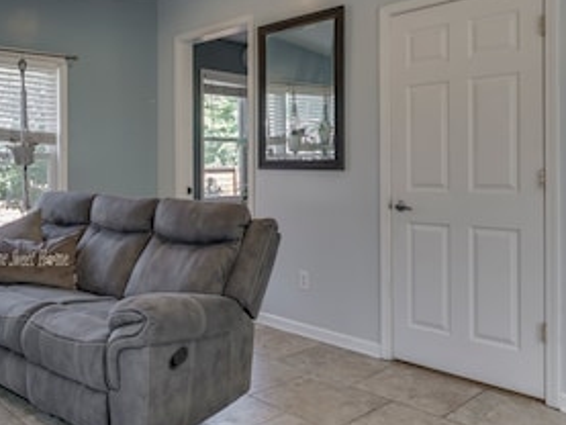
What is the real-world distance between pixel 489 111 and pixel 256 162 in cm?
161

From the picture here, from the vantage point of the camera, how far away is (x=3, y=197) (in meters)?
4.08

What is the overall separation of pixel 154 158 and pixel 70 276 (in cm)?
191

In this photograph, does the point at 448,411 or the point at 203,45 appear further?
the point at 203,45

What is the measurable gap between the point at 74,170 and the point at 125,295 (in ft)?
5.82

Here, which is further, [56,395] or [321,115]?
[321,115]

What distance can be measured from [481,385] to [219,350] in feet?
4.88

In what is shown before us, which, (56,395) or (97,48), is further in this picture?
(97,48)

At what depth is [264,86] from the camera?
4078 mm

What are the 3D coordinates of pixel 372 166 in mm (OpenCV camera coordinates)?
(498, -278, 3585)

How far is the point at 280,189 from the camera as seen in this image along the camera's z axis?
13.4 ft

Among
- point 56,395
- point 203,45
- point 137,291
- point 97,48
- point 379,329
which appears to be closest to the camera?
point 56,395

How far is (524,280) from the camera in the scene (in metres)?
3.12

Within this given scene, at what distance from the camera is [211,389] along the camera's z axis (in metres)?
2.54

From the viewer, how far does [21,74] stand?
13.4 feet

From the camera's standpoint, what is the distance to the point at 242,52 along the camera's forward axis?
6.02 meters

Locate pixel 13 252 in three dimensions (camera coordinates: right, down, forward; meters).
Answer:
(-1.51, 0.22, 3.16)

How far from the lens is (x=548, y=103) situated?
2.94 meters

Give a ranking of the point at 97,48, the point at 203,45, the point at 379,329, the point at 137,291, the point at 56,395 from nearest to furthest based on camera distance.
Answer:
the point at 56,395, the point at 137,291, the point at 379,329, the point at 97,48, the point at 203,45

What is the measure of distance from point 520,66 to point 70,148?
3.07 metres

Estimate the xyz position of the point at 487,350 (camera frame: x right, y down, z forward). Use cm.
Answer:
(99, 68, 328)

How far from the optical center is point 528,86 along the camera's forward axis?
302 cm

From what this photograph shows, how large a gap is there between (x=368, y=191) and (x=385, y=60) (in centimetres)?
76
